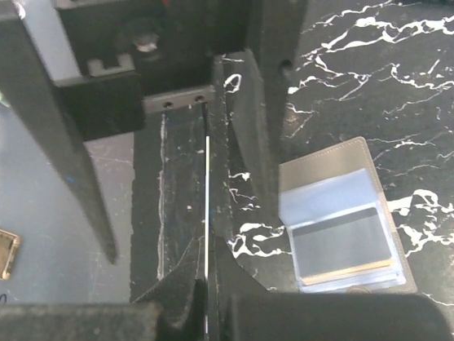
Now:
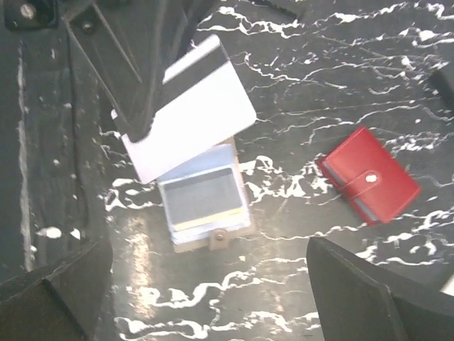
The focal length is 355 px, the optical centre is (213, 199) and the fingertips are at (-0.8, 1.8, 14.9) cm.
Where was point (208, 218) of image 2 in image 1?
[345, 271]
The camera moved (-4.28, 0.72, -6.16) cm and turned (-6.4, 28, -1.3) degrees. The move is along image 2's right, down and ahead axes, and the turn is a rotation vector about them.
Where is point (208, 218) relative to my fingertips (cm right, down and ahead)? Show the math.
In image 1: (345, 271)
Lens distortion: small
With the camera's turn undone = (345, 271) rotated by (6.4, -28, 1.3) degrees = (164, 228)
Parallax in x = 164 - 208 = -44 px
Pixels from centre = 164 - 213 = -49 px
Depth = (focal length * move right - pixels from centre * move ahead) / parallax = (355 * (-4.28) - (-49) * (-6.16)) / (-44) = (-1519.4 - 301.84) / (-44) = -1821.24 / (-44) = 41.4 cm
Right of the camera = (x - centre x) * depth / focal length = (208 - 213) * 41.4 / 355 = -0.6 cm
Down from the camera = (y - centre y) * depth / focal length = (218 - 199) * 41.4 / 355 = 2.2 cm
Offset = (right, down, depth) - fingertips = (-0.6, 2.2, 41.4) - (-0.8, 1.8, 14.9) = (0.2, 0.4, 26.5) cm
If I closed now, would that point be between the fingertips? no
